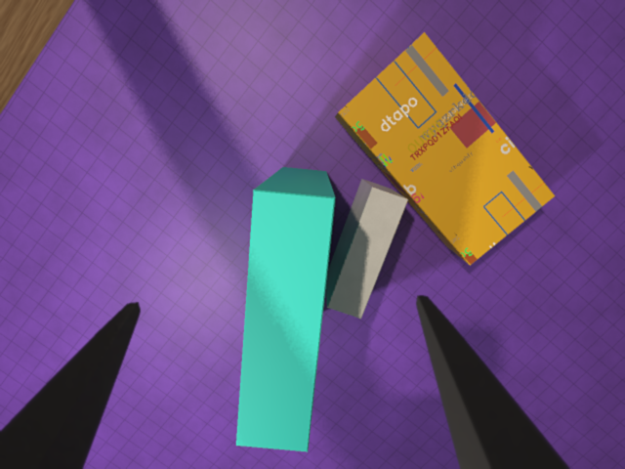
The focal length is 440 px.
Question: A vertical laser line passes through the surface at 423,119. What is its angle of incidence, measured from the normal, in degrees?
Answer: 0

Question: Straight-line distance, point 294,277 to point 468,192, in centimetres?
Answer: 22.8

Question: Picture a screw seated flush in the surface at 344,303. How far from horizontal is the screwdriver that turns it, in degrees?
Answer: 90

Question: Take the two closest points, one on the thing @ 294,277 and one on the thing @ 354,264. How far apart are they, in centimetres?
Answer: 1.2

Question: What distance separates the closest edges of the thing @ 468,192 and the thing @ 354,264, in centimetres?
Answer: 0.5

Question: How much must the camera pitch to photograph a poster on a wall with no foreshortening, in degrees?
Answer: 78

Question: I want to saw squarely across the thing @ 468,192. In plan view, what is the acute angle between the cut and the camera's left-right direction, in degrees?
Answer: 44

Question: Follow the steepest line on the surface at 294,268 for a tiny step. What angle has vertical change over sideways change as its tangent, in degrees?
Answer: 0

